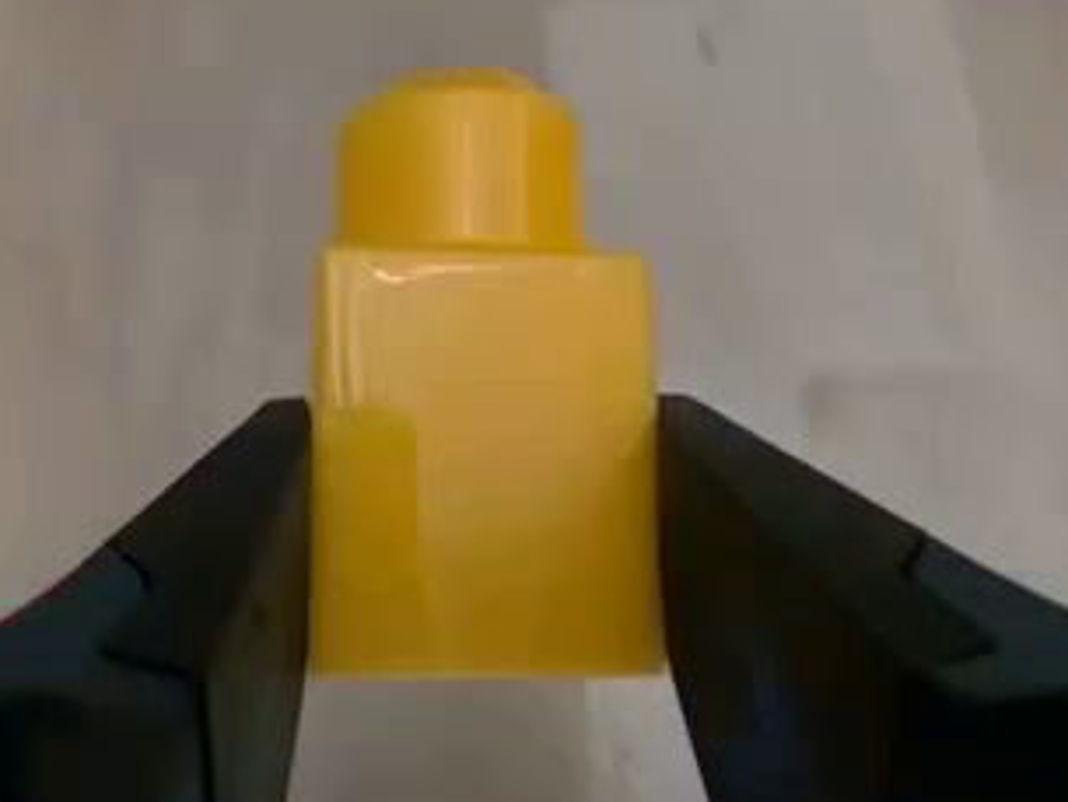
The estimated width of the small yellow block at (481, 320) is 1.2 inches.
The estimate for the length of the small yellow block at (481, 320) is 2.1 inches.
